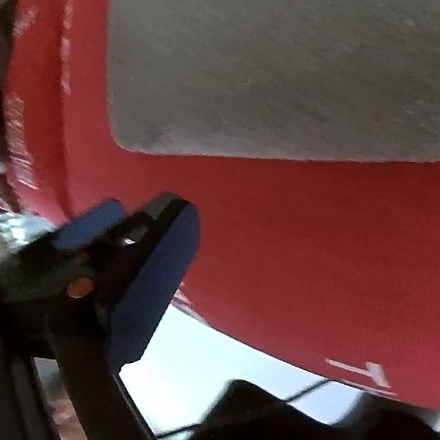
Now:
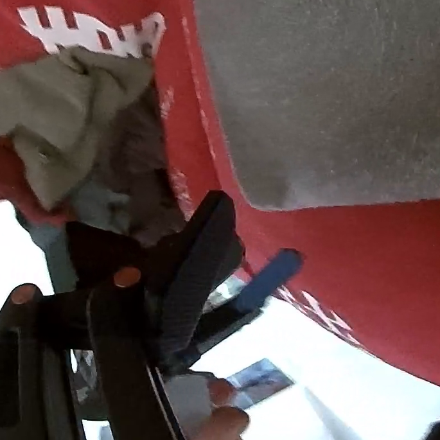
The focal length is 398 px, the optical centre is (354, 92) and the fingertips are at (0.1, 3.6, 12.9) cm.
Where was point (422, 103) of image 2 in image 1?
[335, 83]
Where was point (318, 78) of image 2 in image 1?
[237, 40]
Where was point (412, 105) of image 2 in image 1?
[324, 82]
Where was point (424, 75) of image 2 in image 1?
[341, 63]
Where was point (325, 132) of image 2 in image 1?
[227, 88]
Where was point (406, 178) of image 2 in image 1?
[301, 139]
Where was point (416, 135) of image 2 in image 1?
[322, 106]
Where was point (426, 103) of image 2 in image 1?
[338, 83]
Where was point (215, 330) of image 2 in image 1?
[41, 272]
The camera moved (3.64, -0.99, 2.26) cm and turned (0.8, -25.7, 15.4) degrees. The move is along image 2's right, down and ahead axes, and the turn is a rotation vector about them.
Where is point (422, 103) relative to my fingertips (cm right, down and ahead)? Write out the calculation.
Same point in image 1: (335, 83)
Lens distortion: small
With the camera's turn undone = (335, 83) rotated by (-0.8, 25.7, -15.4) degrees = (519, 68)
Disparity in x = 519 − 422 = 97 px
Pixels from centre = 519 − 354 = 165 px
Depth = (focal length × move right − pixels from centre × move ahead) / disparity = (398 × 3.64 − 165 × 2.26) / 97 = (1448.72 − 372.9) / 97 = 1075.82 / 97 = 11.1 cm
Right of the camera = (x − centre x) × depth / focal length = (422 − 354) × 11.1 / 398 = 1.9 cm
Down from the camera = (y − centre y) × depth / focal length = (103 − 92) × 11.1 / 398 = 0.3 cm
Offset = (right, down, depth) − fingertips = (1.9, 0.3, 11.1) − (0.1, 3.6, 12.9) = (1.8, -3.3, -1.8) cm
Between the fingers? no
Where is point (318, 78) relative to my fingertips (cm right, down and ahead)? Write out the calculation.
Same point in image 1: (237, 40)
Lens distortion: small
With the camera's turn undone = (237, 40) rotated by (-0.8, 25.7, -15.4) degrees = (409, 55)
Disparity in x = 409 − 318 = 91 px
Pixels from centre = 409 − 354 = 55 px
Depth = (focal length × move right − pixels from centre × move ahead) / disparity = (398 × 3.64 − 55 × 2.26) / 91 = (1448.72 − 124.3) / 91 = 1324.42 / 91 = 14.6 cm
Right of the camera = (x − centre x) × depth / focal length = (318 − 354) × 14.6 / 398 = -1.3 cm
Down from the camera = (y − centre y) × depth / focal length = (78 − 92) × 14.6 / 398 = -0.5 cm
Offset = (right, down, depth) − fingertips = (-1.3, -0.5, 14.6) − (0.1, 3.6, 12.9) = (-1.4, -4.1, 1.7) cm
Between the fingers? no
